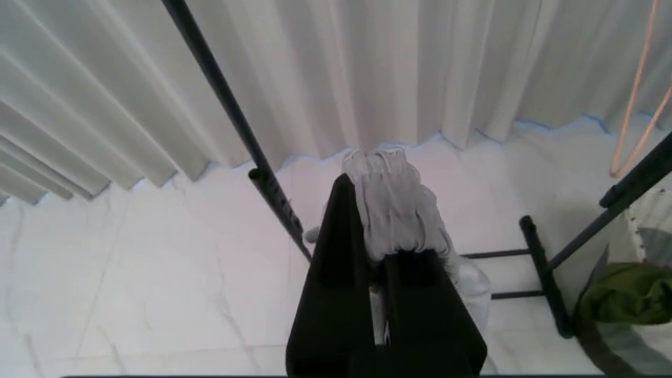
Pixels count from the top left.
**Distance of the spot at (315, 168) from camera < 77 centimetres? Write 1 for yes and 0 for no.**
0

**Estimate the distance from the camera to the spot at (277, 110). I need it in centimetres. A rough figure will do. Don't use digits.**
One hundred thirty-three centimetres

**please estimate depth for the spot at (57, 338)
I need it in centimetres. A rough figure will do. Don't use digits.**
One hundred twenty-nine centimetres

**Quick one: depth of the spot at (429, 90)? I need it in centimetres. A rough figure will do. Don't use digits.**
One hundred twenty-three centimetres

